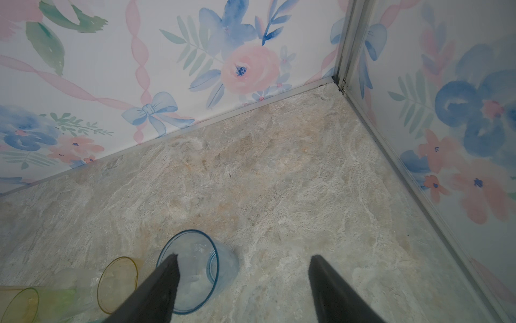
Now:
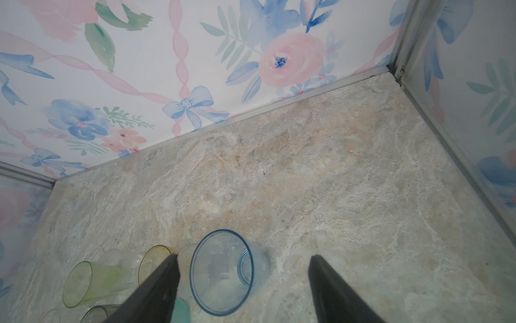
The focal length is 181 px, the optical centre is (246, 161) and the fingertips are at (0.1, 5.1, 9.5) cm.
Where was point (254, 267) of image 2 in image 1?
[220, 261]
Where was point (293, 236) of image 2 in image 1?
[259, 232]
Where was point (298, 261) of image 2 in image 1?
[264, 255]
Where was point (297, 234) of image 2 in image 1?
[262, 230]
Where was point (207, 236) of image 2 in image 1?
[173, 238]
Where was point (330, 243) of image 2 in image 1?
[291, 234]
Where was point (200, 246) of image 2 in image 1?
[165, 250]
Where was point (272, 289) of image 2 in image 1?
[241, 285]
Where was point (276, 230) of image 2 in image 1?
[243, 228]
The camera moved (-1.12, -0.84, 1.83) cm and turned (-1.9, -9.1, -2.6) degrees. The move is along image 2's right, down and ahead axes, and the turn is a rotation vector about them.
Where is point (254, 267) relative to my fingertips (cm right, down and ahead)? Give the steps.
Same point in image 1: (220, 261)
Lens distortion: small
With the camera's turn undone = (220, 261) rotated by (1.9, 9.1, 2.6) degrees = (245, 252)
Parallax in y = 252 - 267 = -15 px
Pixels from centre = 252 - 161 = 91 px
Depth = (focal length * move down - pixels from centre * move ahead) / parallax = (181 * (-0.84) - 91 * 1.83) / (-15) = (-152.04 - 166.53) / (-15) = -318.57 / (-15) = 21.2 cm
Right of the camera ~ 0.9 cm
Down from the camera ~ 11.5 cm
From the fingertips = (right, down, depth) - fingertips = (0.9, 11.5, 21.2) - (0.1, 5.1, 9.5) = (0.8, 6.4, 11.7) cm
Would the fingertips close on that exact spot? no
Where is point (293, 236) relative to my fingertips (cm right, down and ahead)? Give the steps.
Same point in image 1: (259, 232)
Lens distortion: small
With the camera's turn undone = (259, 232) rotated by (1.9, 9.1, 2.6) degrees = (285, 228)
Parallax in x = 285 - 293 = -8 px, too small to triangulate
Depth by eye ~ 33.4 cm
Right of the camera ~ 8.6 cm
Down from the camera ~ 12.8 cm
From the fingertips = (right, down, depth) - fingertips = (8.6, 12.8, 33.4) - (0.1, 5.1, 9.5) = (8.5, 7.7, 23.9) cm
Would the fingertips close on that exact spot? no
